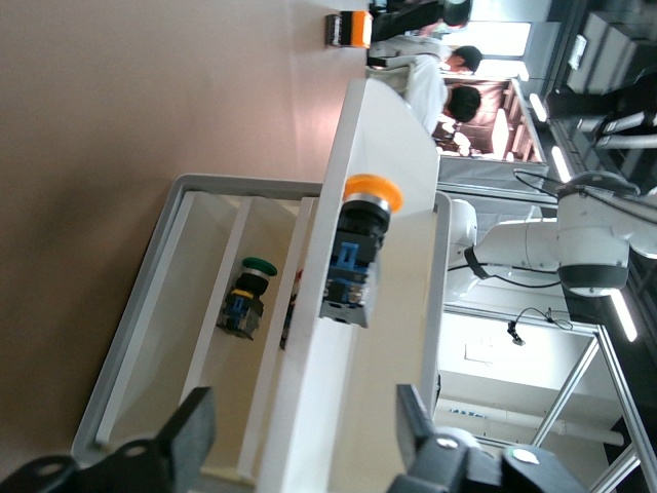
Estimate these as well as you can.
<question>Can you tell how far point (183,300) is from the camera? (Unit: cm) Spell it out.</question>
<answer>forty-three centimetres</answer>
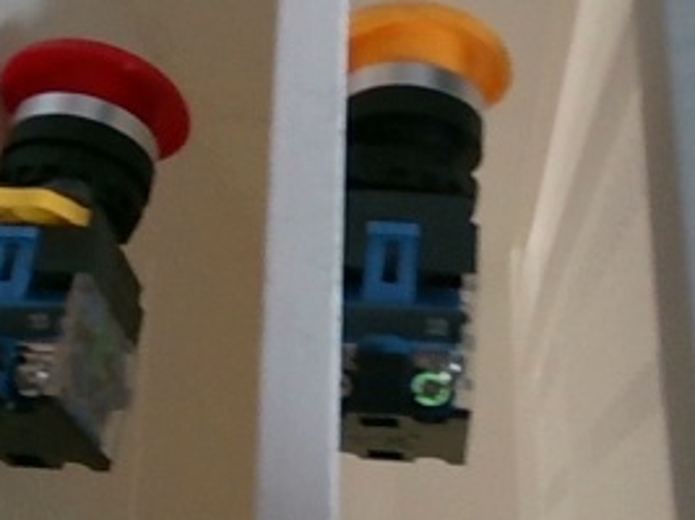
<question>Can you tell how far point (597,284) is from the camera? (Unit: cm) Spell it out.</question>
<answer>twenty-five centimetres</answer>
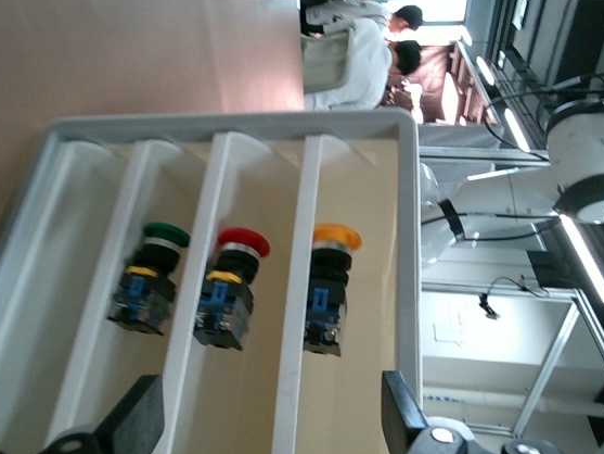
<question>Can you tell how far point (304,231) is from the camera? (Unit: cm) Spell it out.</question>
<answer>twenty-six centimetres</answer>
